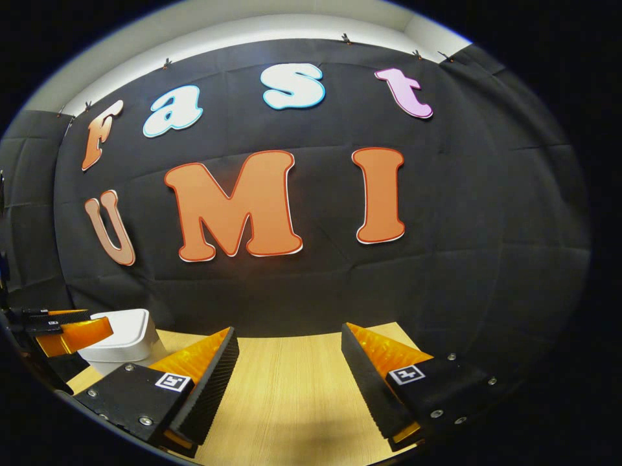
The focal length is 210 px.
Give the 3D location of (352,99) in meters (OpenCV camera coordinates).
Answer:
(0.146, -0.462, 0.507)

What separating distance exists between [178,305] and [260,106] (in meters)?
0.701

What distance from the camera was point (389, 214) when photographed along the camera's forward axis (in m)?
0.553

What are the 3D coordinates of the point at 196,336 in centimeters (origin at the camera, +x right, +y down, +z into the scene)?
(-36.8, 39.4, 53.6)

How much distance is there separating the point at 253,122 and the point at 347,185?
1.018ft

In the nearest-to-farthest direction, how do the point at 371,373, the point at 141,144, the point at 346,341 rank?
the point at 371,373 → the point at 346,341 → the point at 141,144

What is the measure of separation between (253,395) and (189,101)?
90.7 cm

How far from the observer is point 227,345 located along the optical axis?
10.7 cm

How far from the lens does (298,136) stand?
0.485 m

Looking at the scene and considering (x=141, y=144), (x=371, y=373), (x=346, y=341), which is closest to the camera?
(x=371, y=373)

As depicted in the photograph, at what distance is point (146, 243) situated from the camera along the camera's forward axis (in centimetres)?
44.5

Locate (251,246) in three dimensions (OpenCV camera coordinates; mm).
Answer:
(-147, 39, 497)

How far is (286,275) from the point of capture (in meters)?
0.535

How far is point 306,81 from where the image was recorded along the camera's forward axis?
1.572ft

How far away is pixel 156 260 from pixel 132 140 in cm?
43.1

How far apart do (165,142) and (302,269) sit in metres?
0.554

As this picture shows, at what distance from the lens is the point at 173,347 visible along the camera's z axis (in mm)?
458

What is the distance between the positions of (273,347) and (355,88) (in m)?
0.951

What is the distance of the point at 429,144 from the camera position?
55.6cm

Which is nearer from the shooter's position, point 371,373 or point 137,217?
point 371,373

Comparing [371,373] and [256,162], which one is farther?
[256,162]

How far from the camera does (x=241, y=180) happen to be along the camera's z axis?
18.29 inches

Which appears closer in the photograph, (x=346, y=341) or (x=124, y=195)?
(x=346, y=341)
